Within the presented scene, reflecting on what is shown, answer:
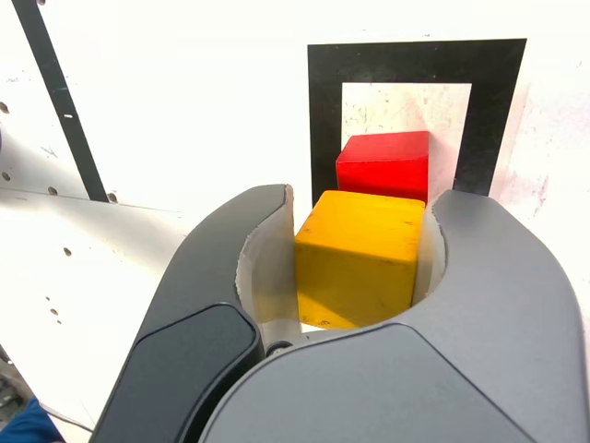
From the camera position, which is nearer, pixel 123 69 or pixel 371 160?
pixel 371 160

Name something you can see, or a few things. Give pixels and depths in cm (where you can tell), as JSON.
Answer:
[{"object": "red cube", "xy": [386, 164], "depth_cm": 15.7}, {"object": "yellow cube", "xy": [359, 259]}]

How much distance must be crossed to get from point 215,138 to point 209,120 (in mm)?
12

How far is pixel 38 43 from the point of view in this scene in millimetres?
234

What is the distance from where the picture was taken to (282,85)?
195 millimetres

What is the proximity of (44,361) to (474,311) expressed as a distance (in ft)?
1.971

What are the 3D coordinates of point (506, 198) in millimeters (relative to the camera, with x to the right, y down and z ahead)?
(112, -12, 187)

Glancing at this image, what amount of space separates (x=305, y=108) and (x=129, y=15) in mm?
115

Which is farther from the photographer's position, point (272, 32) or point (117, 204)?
point (117, 204)

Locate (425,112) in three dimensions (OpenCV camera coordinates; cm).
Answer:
(6.6, -5.5, 17.9)

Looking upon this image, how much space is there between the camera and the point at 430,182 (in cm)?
19.5

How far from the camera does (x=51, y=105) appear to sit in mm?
257

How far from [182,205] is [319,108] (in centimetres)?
12.7

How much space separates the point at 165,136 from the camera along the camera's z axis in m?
0.237

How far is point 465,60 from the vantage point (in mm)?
162

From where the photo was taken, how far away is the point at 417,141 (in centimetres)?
17.1

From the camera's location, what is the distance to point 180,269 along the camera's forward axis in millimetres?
85

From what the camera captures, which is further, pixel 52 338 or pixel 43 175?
pixel 52 338
